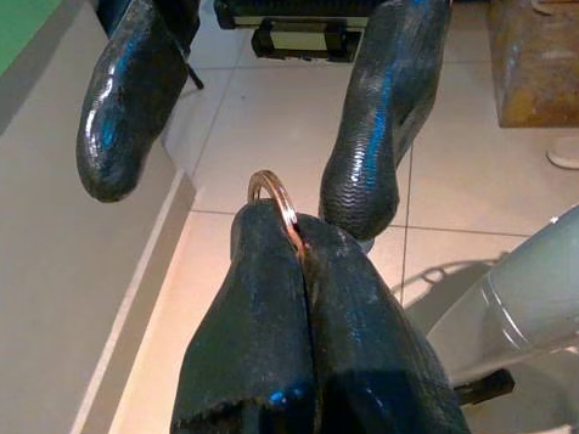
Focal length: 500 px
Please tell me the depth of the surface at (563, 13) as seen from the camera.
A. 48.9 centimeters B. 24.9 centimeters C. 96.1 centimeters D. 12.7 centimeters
C. 96.1 centimeters
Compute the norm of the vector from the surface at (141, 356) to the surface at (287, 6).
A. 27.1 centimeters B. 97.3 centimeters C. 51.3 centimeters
B. 97.3 centimeters
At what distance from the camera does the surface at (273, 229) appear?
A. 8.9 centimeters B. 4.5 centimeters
A. 8.9 centimeters
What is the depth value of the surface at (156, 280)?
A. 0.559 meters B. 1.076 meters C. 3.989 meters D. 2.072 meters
B. 1.076 meters
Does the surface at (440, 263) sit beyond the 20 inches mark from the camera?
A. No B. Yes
B. Yes
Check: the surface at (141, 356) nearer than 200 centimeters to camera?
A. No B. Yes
B. Yes
